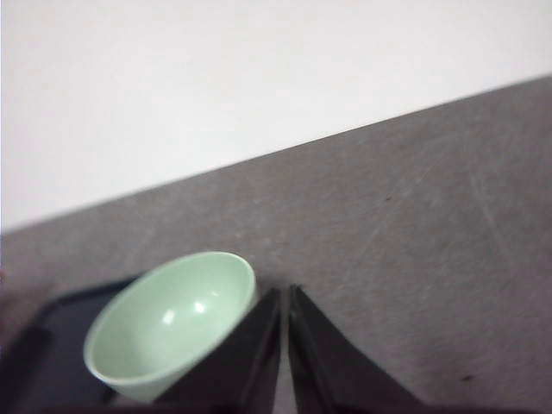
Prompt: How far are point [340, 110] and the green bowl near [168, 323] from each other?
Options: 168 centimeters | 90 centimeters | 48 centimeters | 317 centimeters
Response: 48 centimeters

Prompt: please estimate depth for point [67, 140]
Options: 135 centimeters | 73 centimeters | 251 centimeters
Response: 73 centimeters

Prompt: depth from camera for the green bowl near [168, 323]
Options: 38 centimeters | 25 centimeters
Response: 38 centimeters

